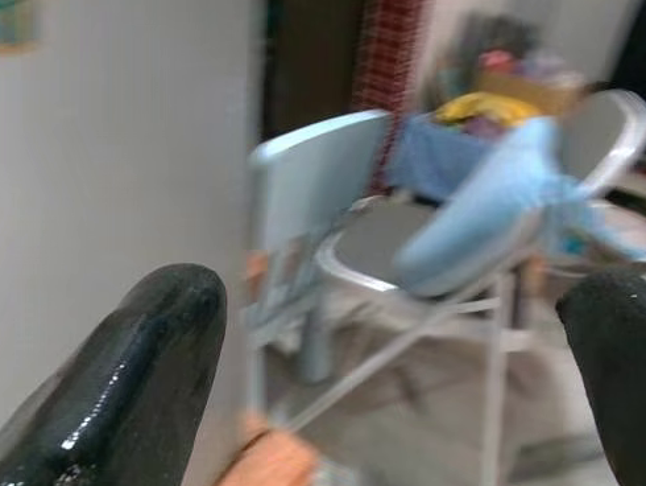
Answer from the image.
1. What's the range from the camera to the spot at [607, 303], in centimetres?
Roughly 8.6 centimetres.
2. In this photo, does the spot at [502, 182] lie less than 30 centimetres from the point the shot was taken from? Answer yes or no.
No.
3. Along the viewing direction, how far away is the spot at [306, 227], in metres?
Roughly 0.907 metres.
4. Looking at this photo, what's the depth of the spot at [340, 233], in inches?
Roughly 39.7 inches.
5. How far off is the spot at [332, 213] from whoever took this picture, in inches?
Roughly 38.0 inches.
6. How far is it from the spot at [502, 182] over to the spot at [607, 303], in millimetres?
Roughly 713 millimetres.
